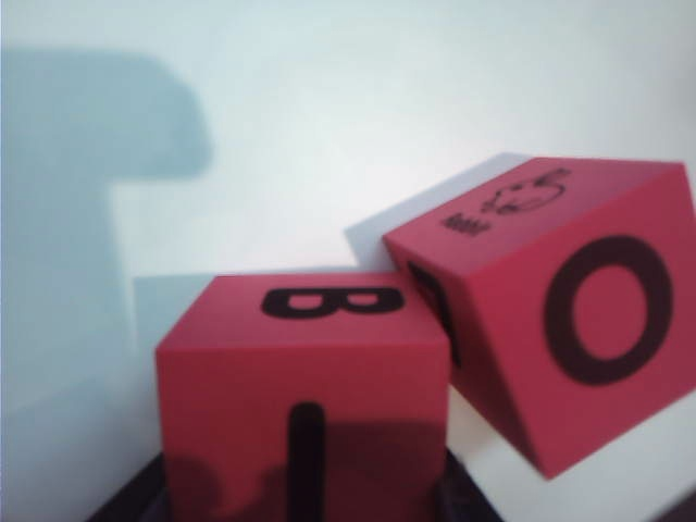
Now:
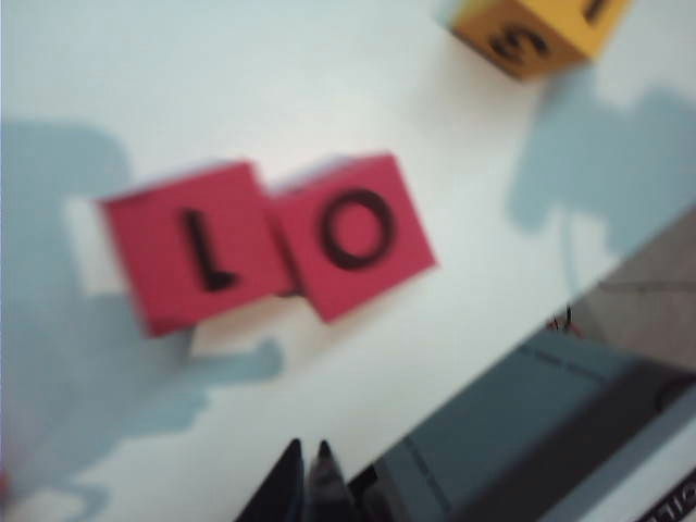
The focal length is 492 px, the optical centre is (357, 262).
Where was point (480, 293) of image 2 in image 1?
out of view
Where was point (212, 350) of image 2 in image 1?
hidden
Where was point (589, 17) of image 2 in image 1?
out of view
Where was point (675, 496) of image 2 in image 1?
out of view
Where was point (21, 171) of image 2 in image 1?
[76, 175]
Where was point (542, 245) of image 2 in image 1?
out of view
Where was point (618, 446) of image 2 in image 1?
out of view
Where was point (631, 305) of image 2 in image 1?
out of view
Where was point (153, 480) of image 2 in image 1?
out of view
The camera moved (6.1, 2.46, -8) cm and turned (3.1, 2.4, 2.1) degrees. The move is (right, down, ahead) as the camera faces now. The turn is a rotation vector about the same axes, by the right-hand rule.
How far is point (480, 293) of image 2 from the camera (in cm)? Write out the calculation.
Match in image 1: out of view, so can't triangulate
Depth ≈ 27.0 cm
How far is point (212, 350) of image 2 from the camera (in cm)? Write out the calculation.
Match in image 1: hidden, so can't triangulate
Depth ≈ 23.3 cm
